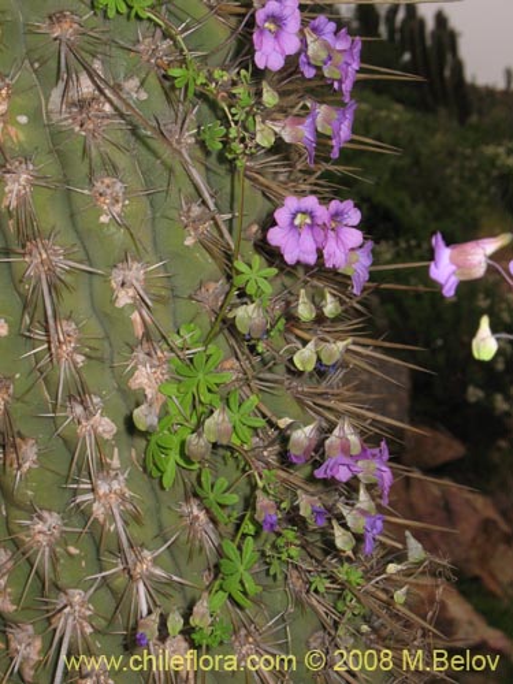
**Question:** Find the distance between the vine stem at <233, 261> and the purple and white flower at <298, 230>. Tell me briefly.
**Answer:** Somewhere around 28 millimetres.

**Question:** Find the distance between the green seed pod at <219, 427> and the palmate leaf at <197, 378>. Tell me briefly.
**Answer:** Somewhere around 22 millimetres.

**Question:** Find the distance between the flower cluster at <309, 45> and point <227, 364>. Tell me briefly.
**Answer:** Somewhere around 128 millimetres.

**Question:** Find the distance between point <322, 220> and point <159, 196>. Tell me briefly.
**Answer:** Somewhere around 63 millimetres.

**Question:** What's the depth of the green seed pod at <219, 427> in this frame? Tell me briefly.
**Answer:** Maybe 550 millimetres.

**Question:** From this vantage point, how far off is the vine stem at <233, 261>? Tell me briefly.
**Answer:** 566 millimetres from the camera.

